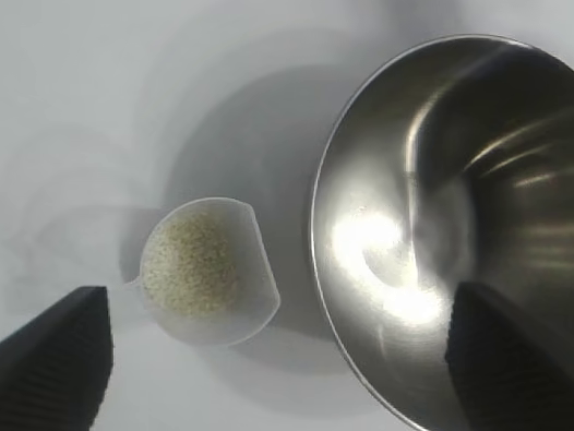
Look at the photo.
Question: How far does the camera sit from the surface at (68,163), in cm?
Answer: About 33.5 cm from the camera.

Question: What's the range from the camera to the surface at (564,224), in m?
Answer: 0.365 m, roughly.

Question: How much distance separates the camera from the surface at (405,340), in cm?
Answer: Close to 37.5 cm.

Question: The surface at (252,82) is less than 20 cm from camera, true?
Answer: no

